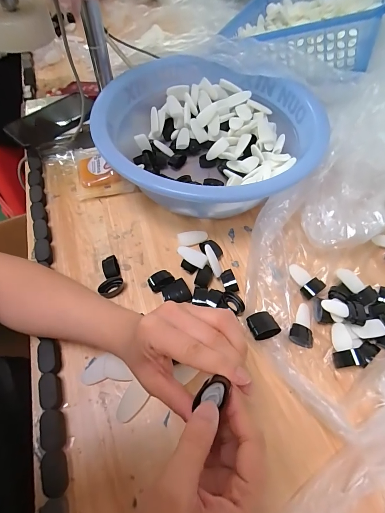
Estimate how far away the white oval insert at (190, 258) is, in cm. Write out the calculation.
Edge pixels: (179, 246), (206, 264)
True span ≈ 4.4 cm
Span in pixels = sqrt((206 - 179)^2 + (264 - 246)^2) = 32 px
Focal length ≈ 290 px
Depth = focal length * true span / span in pixels = 290 * 4.4 / 32 = 39.9 cm
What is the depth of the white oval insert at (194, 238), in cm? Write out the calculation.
Edge pixels: (177, 240), (208, 235)
True span ≈ 4.6 cm
Span in pixels = sqrt((208 - 177)^2 + (240 - 235)^2) = 31 px
Depth = focal length * true span / span in pixels = 290 * 4.6 / 31 = 43.0 cm
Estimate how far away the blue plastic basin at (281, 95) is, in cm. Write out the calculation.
Edge pixels: (93, 106), (321, 161)
True span ≈ 37.9 cm
Span in pixels = sqrt((321 - 93)^2 + (161 - 106)^2) = 235 px
Depth = focal length * true span / span in pixels = 290 * 37.9 / 235 = 46.8 cm
